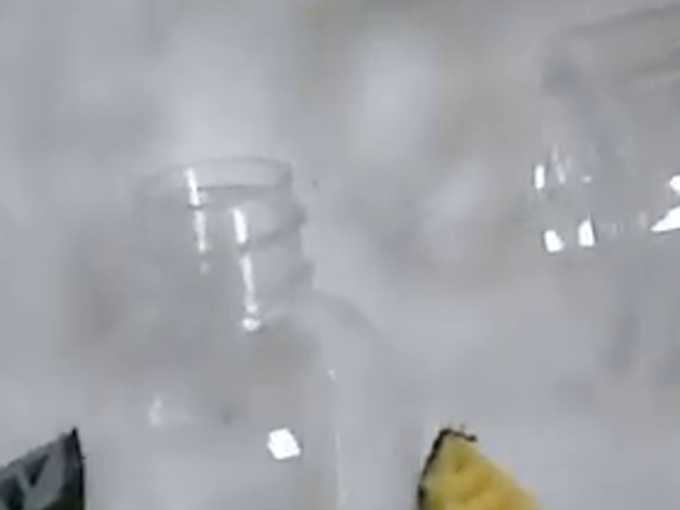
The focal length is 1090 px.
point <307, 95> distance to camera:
144 millimetres
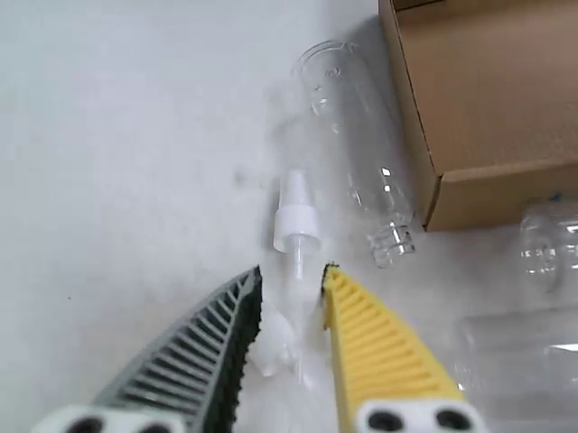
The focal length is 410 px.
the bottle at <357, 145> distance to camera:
225 millimetres
